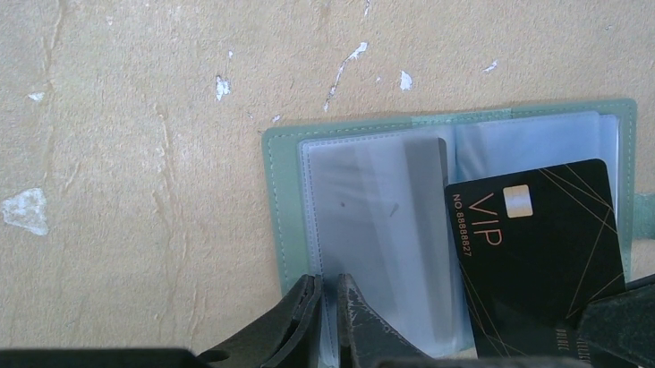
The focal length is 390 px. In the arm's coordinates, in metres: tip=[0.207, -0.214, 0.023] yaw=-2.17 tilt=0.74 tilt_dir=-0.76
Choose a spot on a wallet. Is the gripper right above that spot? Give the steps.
Wallet: at (360, 175)
Going straight down, the gripper lands at: (325, 275)
Error right in the image ≈ 0.012 m
Error up in the image ≈ 0.042 m
Image right, in the arm's axes = (cos(yaw), sin(yaw)) = (cos(-2.17), sin(-2.17)) = (-0.564, -0.826)
Image up, in the arm's axes = (-sin(yaw), cos(yaw)) = (0.826, -0.564)
Move = error right × image right + error up × image up = 0.012 × (-0.564, -0.826) + 0.042 × (0.826, -0.564) = (0.028, -0.034) m
New position = tip + move = (0.207, -0.214) + (0.028, -0.034) = (0.235, -0.248) m
Distance to move = √(0.028² + (-0.034)²) = 0.044 m
Lined up (within 0.02 m)? 0.044 ≥ 0.02, so no
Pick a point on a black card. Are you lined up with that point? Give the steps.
Black card: at (533, 224)
Going straight down, the gripper lands at: (325, 275)
Error right in the image ≈ 0.069 m
Error up in the image ≈ 0.025 m
Image right, in the arm's axes = (cos(yaw), sin(yaw)) = (cos(-2.17), sin(-2.17)) = (-0.564, -0.826)
Image up, in the arm's axes = (-sin(yaw), cos(yaw)) = (0.826, -0.564)
Move = error right × image right + error up × image up = 0.069 × (-0.564, -0.826) + 0.025 × (0.826, -0.564) = (-0.018, -0.071) m
New position = tip + move = (0.207, -0.214) + (-0.018, -0.071) = (0.189, -0.285) m
Distance to move = √((-0.018)² + (-0.071)²) = 0.073 m
Lined up (within 0.02 m)? 0.073 ≥ 0.02, so no
